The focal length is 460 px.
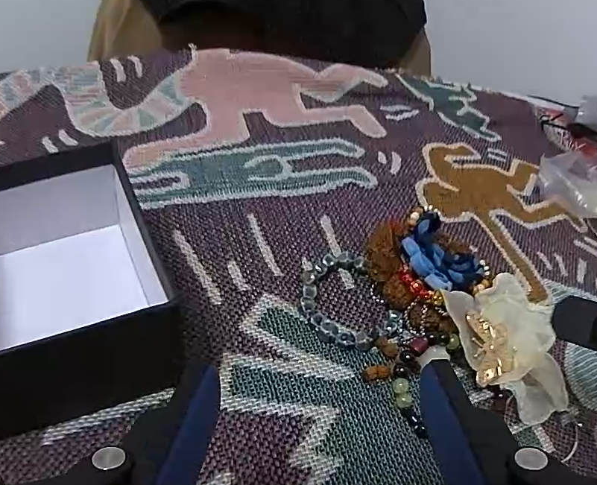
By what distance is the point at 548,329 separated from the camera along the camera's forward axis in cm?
22.8

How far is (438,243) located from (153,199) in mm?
186

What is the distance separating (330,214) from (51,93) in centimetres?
27.2

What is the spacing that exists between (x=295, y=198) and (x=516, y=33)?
39.92 inches

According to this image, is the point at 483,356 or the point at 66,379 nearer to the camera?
the point at 66,379

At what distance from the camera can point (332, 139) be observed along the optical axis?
382 millimetres

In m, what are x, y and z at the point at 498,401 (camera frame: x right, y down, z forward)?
(0.106, 0.085, 0.218)

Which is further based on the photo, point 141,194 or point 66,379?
point 141,194

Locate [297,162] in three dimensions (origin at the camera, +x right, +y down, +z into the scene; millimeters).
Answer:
(-1, -61, 346)

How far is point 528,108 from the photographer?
0.52 m

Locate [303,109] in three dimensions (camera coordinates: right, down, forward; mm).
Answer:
(4, -123, 415)

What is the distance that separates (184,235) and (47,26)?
1527 mm

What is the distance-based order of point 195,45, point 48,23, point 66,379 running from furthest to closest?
1. point 48,23
2. point 195,45
3. point 66,379

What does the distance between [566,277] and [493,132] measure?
0.716 feet

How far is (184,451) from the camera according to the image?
3.43 inches

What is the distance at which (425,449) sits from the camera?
0.20 meters

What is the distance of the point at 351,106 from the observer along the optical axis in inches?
17.22

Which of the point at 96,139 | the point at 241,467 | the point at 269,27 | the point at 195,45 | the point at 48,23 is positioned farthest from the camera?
the point at 48,23

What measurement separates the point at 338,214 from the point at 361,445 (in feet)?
0.53

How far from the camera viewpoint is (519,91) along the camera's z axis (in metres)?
1.02

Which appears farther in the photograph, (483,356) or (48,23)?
(48,23)

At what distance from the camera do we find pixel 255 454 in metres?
0.18

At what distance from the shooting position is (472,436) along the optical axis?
0.08m
